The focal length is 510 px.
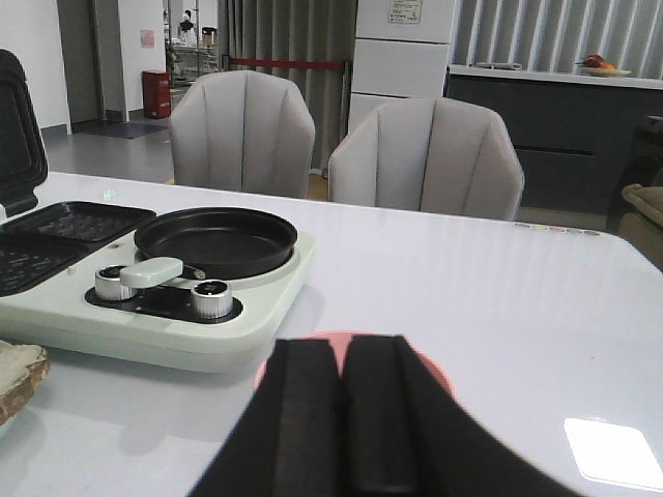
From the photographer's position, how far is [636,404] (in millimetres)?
436

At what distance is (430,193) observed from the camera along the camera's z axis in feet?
4.40

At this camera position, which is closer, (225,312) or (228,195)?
(225,312)

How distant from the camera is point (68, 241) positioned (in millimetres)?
532

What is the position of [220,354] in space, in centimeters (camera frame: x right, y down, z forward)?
(-8.2, 8.9, 38.6)

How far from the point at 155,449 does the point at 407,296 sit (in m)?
0.33

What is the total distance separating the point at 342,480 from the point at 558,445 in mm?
368

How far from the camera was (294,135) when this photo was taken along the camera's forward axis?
1.72 meters

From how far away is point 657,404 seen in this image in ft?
1.44

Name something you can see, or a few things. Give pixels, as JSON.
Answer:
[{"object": "pink bowl", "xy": [436, 374]}]

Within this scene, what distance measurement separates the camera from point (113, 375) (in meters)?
0.42

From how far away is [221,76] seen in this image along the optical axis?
70.65 inches

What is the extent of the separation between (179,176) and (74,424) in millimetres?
1432

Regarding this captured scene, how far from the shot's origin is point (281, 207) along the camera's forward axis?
0.88 metres

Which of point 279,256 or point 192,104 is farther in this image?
point 192,104

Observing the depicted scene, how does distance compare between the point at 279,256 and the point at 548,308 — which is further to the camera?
the point at 548,308

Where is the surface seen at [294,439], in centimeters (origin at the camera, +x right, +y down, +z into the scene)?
(-0.5, 3.1, 7.9)

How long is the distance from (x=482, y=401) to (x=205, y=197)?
2.070ft
